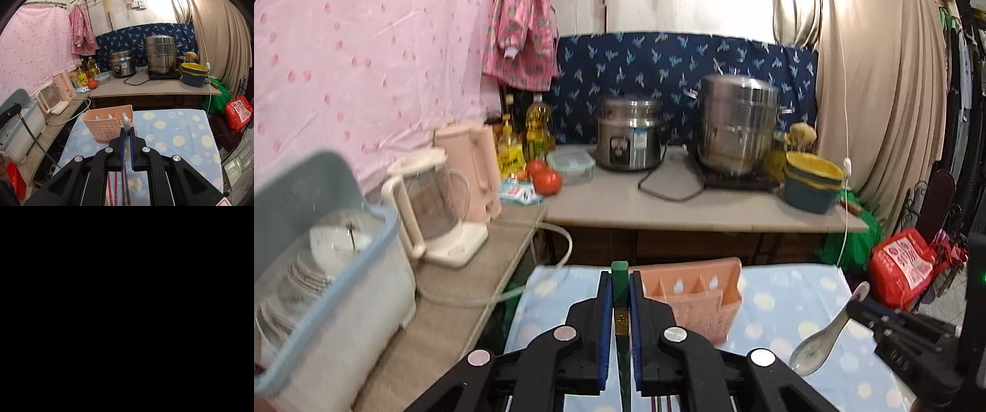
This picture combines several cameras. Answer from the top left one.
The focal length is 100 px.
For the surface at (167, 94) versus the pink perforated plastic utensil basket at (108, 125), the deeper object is the surface at (167, 94).
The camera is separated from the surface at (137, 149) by 76 mm.
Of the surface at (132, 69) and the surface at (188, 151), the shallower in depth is the surface at (188, 151).
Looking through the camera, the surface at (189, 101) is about 718 mm away.
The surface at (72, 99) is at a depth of 697 mm.
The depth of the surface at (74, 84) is 886 mm.
